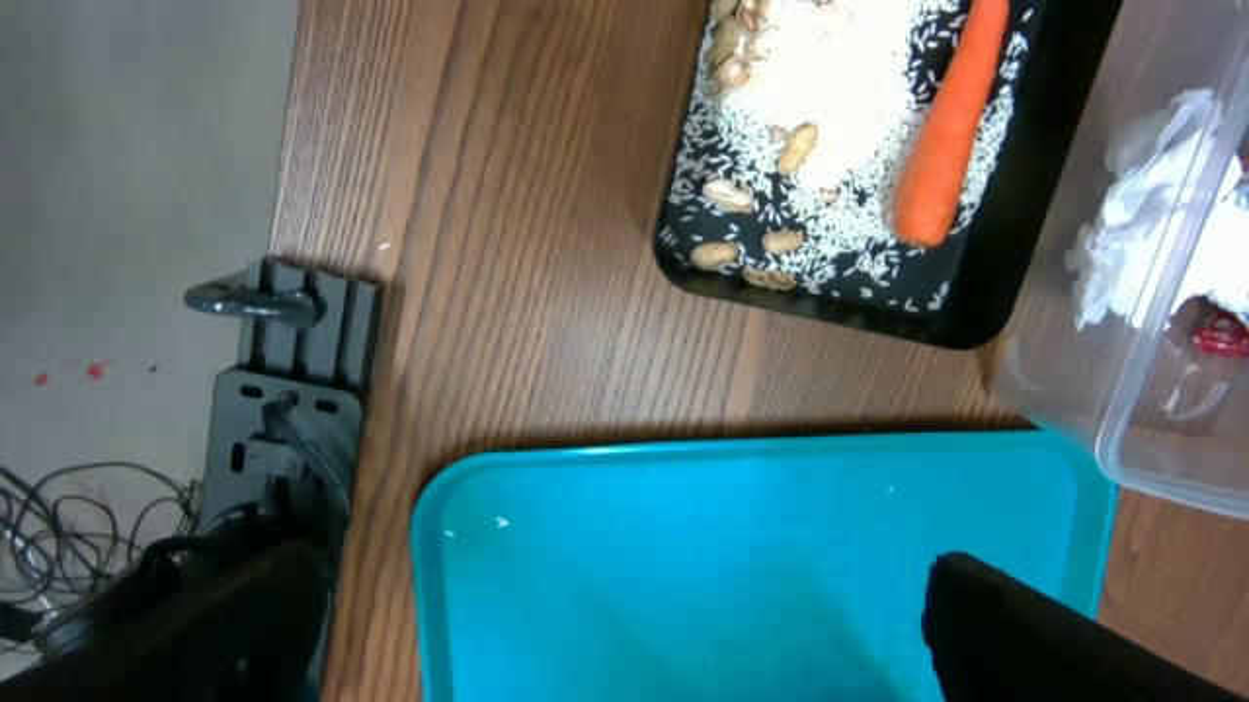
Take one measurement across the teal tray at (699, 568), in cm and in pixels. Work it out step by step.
Actual size ≈ 41.5 cm
Edge pixels: (417, 581), (1104, 562)
Apparent size = √((1104 − 417)² + (581 − 562)²) = 687 px
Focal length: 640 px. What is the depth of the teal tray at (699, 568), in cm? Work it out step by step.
Depth = focal length × actual size / apparent size = 640 × 41.5 / 687 = 38.7 cm
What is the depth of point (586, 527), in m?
0.365
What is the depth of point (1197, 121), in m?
0.277
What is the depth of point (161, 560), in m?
0.225
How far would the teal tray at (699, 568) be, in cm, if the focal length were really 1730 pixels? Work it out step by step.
Depth = focal length × actual size / apparent size = 1730 × 41.5 / 687 = 104.5 cm
